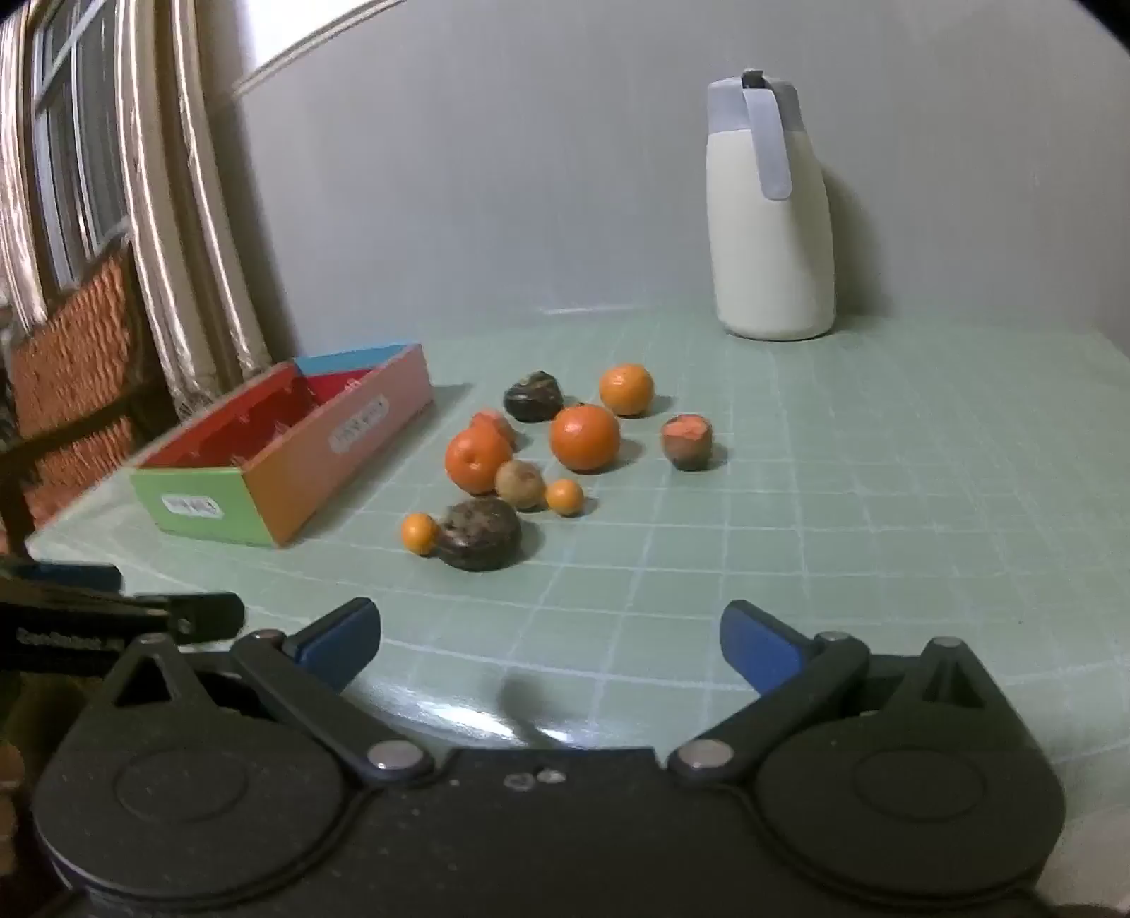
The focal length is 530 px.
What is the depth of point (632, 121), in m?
0.503
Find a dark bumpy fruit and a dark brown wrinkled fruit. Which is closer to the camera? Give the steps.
Dark bumpy fruit: pixel (535, 400), depth ≈ 38.0 cm
Dark brown wrinkled fruit: pixel (480, 534), depth ≈ 23.9 cm
Comparison: 23.9 < 38.0
Answer: dark brown wrinkled fruit
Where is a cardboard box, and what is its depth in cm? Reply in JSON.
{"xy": [248, 469], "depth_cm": 27.0}
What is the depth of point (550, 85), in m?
0.506
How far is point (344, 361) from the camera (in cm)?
48.5
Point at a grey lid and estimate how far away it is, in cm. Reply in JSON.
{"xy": [755, 103], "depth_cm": 32.8}
